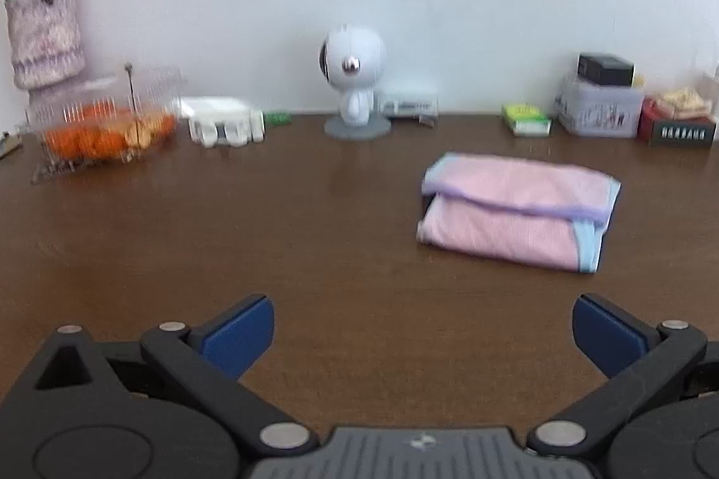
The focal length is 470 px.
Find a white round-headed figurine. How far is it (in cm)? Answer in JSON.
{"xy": [353, 54], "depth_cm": 52.3}
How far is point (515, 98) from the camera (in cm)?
65.5
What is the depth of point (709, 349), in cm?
8.4
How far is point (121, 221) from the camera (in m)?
0.390
